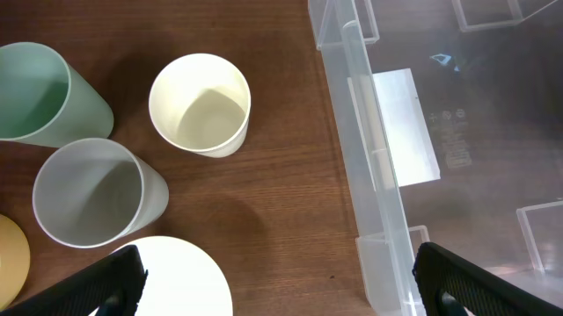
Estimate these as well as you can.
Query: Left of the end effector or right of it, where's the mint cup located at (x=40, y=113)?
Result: Left.
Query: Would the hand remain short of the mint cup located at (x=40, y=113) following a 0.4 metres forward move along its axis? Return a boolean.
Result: False
